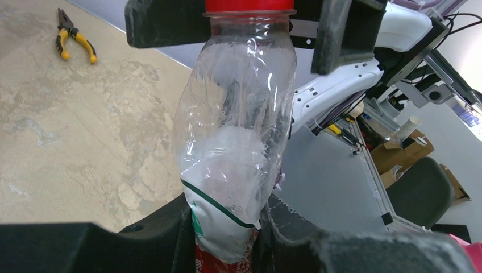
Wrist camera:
Q1. What is the lateral distance, with direction, from the gripper tips to the held bottle seen at [239, 131]? [millimetres] Format: JSON Count right as positive.
A1. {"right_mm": 5}

